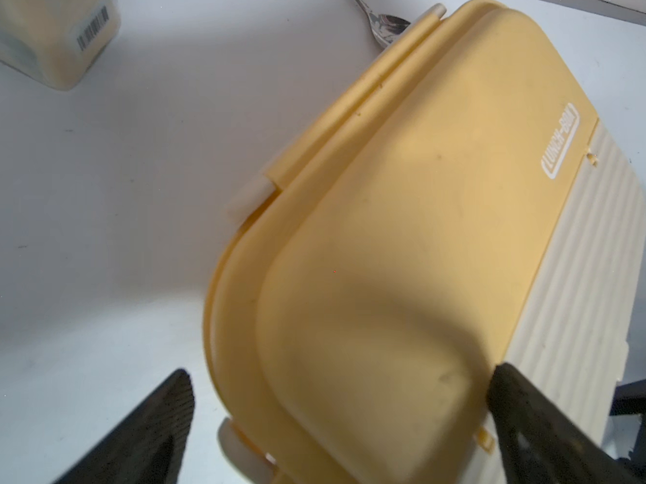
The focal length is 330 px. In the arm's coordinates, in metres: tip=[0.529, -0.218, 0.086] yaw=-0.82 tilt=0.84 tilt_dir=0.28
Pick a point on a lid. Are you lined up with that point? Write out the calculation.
Lid: pixel (374, 279)
Where the gripper would land, going straight down: (338, 380)
Gap right in the picture ≈ 0.000 m
Gap up in the picture ≈ 0.026 m
Picture right, in the arm's axes = (cos(yaw), sin(yaw)) = (cos(-0.82), sin(-0.82)) = (0.682, -0.731)
Picture up, in the arm's axes = (-sin(yaw), cos(yaw)) = (0.731, 0.682)
Move = gap right × picture right + gap up × picture up = 0.000 × (0.682, -0.731) + 0.026 × (0.731, 0.682) = (0.019, 0.018) m
Target = tip + move = (0.529, -0.218) + (0.019, 0.018) = (0.548, -0.200) m
Length of the move = √(0.019² + 0.018²) = 0.026 m
Lined up (within 0.02 m)? 0.026 ≥ 0.02, so no
